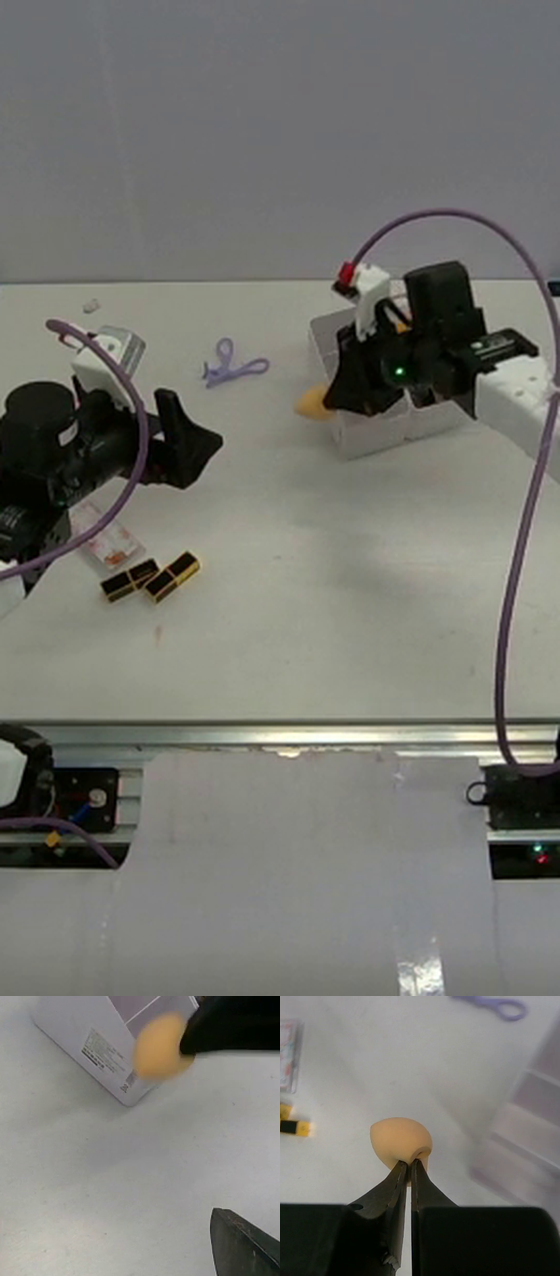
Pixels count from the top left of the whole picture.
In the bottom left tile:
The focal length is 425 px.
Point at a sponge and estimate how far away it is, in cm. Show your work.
Position in the image: (162, 1047)
Opposite edges: (153, 1020), (166, 1079)
Apparent size = sqrt((166 - 153)^2 + (1079 - 1020)^2) = 60 px
True size: about 4.1 cm
Distance from the camera = focal length * true size / apparent size = 425 * 4.1 / 60 = 29.0 cm
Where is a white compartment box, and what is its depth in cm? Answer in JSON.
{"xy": [98, 1007], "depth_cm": 37.0}
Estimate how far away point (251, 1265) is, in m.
0.106
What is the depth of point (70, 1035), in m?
0.422
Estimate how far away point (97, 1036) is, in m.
0.398
